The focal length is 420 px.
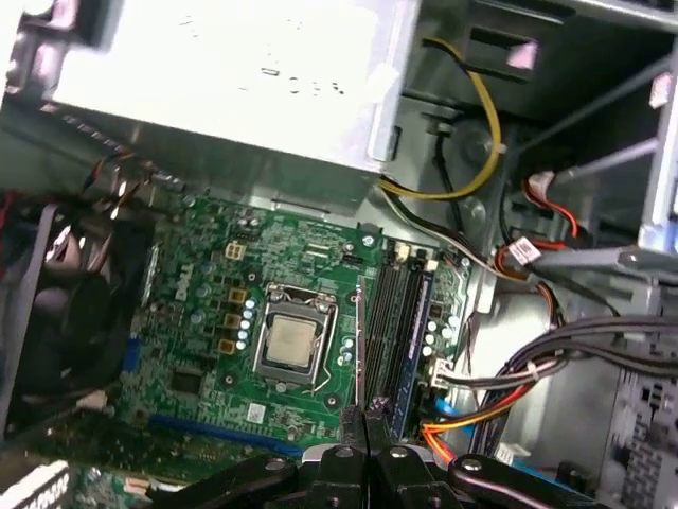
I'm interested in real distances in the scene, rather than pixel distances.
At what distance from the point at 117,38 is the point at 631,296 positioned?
1.035 ft

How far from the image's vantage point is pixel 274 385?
11.75 inches

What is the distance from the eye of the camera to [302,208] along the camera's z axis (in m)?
0.310

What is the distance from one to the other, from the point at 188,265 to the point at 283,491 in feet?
0.751

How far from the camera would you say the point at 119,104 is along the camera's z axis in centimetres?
16.1

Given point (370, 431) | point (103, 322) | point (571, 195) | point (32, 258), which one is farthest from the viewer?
point (571, 195)

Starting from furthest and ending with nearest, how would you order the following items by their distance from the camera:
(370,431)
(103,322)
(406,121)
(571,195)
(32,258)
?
(406,121)
(571,195)
(103,322)
(32,258)
(370,431)

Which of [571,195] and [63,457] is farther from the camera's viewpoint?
[571,195]

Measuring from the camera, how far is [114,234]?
213 mm

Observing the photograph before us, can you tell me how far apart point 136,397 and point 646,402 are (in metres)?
0.376

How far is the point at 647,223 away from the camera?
165 mm

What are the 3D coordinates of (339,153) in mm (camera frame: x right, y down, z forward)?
(1, -42, 164)

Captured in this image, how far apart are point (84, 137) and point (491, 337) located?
0.973 ft

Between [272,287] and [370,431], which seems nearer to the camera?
[370,431]

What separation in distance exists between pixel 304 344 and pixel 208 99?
0.602 ft

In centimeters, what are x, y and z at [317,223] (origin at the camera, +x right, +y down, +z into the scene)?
(-1.5, -2.7, 30.5)

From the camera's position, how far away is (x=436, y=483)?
91 mm

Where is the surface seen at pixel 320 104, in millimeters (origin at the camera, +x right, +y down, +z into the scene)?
(-7, -61, 163)

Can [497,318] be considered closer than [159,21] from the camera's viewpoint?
No

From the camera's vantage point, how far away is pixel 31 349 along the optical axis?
162mm

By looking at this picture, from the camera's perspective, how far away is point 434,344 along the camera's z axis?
30.0 centimetres

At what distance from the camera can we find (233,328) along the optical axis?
0.983ft

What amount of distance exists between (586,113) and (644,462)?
256 millimetres
